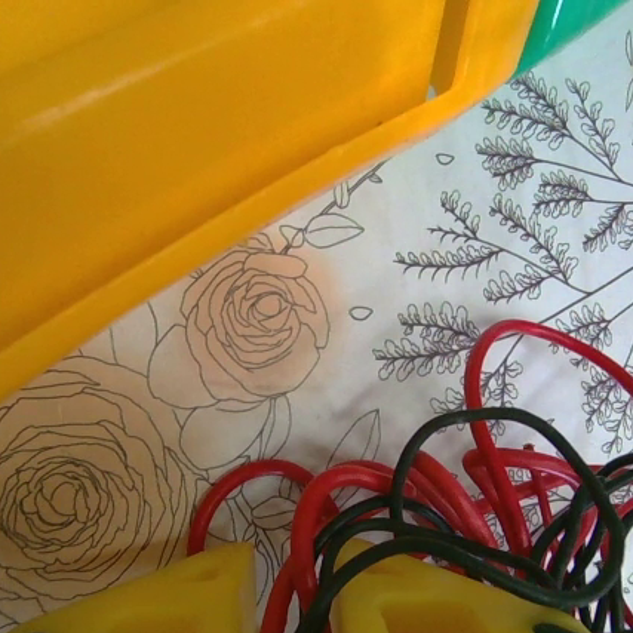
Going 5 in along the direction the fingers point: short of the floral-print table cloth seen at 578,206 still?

no

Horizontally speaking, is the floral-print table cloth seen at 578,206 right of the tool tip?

yes

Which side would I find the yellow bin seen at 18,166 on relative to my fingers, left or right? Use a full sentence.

From the hand's current position, the yellow bin seen at 18,166 is to the left.

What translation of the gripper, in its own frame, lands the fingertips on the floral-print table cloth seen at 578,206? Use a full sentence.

Move 2.6 in to the right, 1.8 in up and 2.5 in forward.

